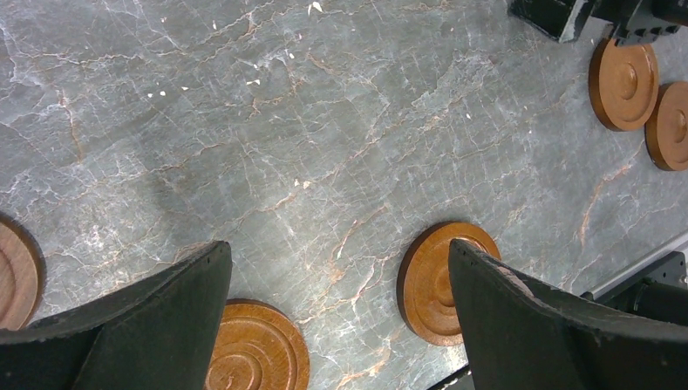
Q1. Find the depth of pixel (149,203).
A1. Somewhere near 9.2 inches.

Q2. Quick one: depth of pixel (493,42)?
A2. 13.5 inches or so.

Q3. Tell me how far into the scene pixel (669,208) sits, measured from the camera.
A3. Roughly 19.0 inches.

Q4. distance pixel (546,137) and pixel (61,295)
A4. Best guess: 16.5 inches.

